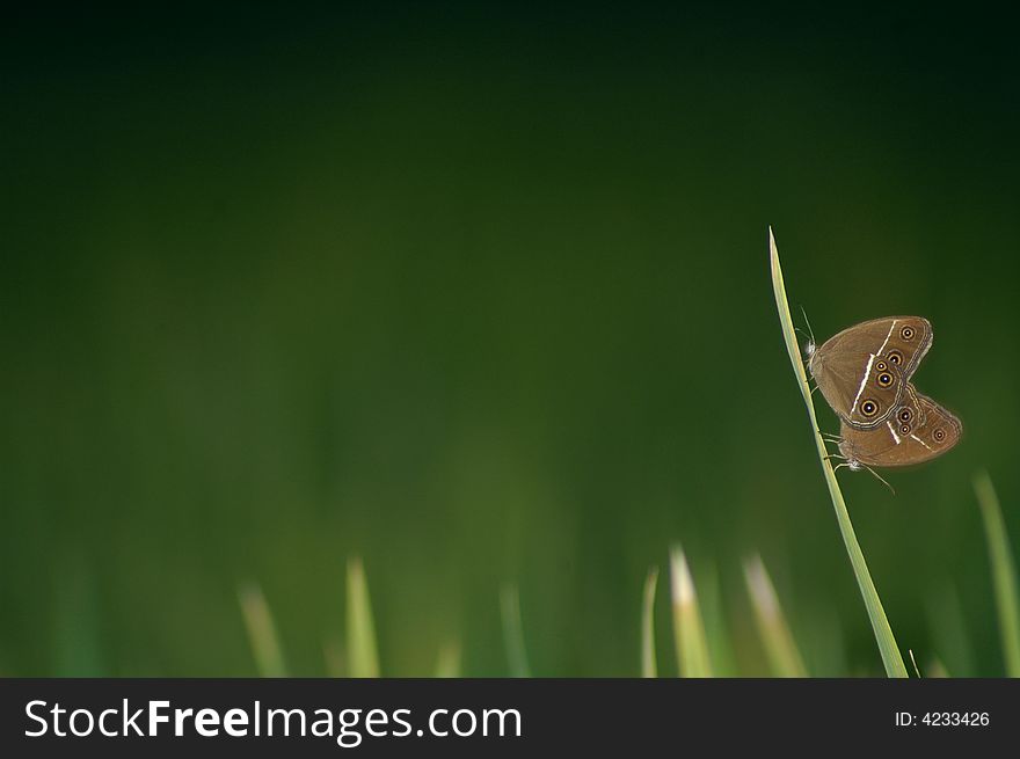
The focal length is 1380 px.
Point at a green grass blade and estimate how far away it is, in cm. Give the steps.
Position in the image: (835, 491)
Opposite edges: (769, 231), (894, 676)
Apparent size = √((894 − 769)² + (676 − 231)²) = 462 px
Physical size ≈ 7.4 cm
Depth = focal length × physical size ÷ apparent size = 1380 × 7.4 ÷ 462 = 22.1 cm
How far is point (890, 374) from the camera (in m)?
0.272
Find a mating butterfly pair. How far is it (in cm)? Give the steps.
Position in the image: (882, 393)
Opposite edges: (852, 327), (913, 462)
Apparent size = √((913 − 852)² + (462 − 327)²) = 148 px
Physical size ≈ 2.9 cm
Depth = focal length × physical size ÷ apparent size = 1380 × 2.9 ÷ 148 = 27.0 cm
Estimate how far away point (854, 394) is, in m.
0.275
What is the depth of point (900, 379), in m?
0.271
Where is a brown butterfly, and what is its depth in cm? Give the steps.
Position in the image: (902, 435)
Opposite edges: (840, 452), (957, 418)
Apparent size = √((957 − 840)² + (452 − 418)²) = 122 px
Physical size ≈ 2.4 cm
Depth = focal length × physical size ÷ apparent size = 1380 × 2.4 ÷ 122 = 27.1 cm
